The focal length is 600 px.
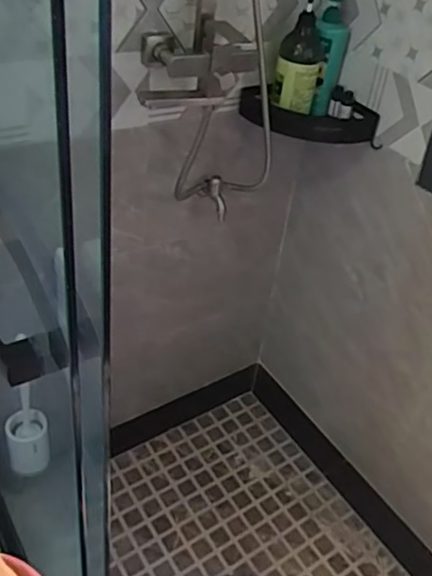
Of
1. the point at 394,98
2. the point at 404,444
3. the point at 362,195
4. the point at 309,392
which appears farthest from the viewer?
the point at 309,392

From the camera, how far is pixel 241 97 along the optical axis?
127.2 cm

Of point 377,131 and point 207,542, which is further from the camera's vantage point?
point 207,542

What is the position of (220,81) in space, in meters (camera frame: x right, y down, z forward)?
(0.007, -0.367, 1.047)

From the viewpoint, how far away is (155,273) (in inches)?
57.57

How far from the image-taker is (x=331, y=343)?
1.553 m

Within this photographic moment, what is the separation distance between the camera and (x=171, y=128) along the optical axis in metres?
1.175

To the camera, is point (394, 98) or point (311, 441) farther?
point (311, 441)

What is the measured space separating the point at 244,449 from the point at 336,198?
73.0cm

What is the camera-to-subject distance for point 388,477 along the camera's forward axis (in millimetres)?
1597

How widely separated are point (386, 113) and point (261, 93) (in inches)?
10.40

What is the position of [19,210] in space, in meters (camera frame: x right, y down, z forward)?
(-0.354, -0.142, 1.100)

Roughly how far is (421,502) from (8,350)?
1.268 metres

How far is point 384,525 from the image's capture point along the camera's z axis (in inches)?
64.80

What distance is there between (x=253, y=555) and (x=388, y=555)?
330 millimetres

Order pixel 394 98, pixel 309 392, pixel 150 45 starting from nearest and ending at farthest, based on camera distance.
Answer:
pixel 150 45, pixel 394 98, pixel 309 392

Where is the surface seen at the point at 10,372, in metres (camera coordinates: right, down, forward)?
(-0.201, 0.082, 0.612)

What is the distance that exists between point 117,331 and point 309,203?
0.562 meters

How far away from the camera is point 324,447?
173.0 cm

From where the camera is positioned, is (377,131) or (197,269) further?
(197,269)

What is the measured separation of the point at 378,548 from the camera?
4.959 ft

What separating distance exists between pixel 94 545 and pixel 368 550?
653 mm

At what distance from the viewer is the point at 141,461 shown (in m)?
1.633
